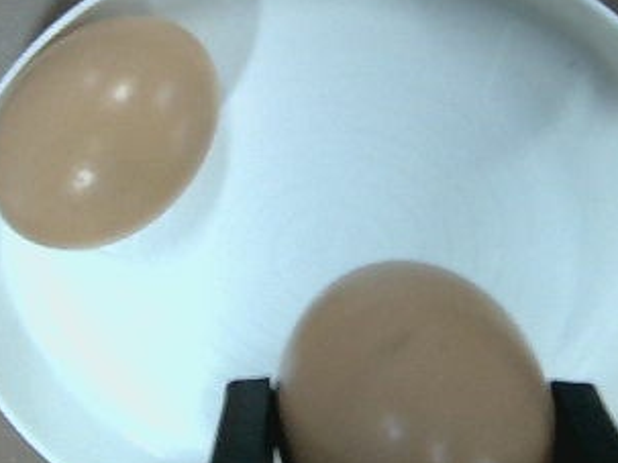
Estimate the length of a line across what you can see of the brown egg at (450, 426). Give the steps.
Physical size ≈ 3.7 cm
Edge pixels: (282, 426), (553, 426)
Size in pixels = 553 - 282 = 271 px
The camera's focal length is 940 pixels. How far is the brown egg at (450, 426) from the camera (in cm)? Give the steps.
Depth = focal length * physical size / size in pixels = 940 * 3.7 / 271 = 12.8 cm
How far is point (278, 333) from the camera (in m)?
0.251
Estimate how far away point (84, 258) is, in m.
0.239
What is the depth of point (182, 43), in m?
0.199
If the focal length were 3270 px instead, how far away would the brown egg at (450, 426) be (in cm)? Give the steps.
Depth = focal length * physical size / size in pixels = 3270 * 3.7 / 271 = 44.6 cm
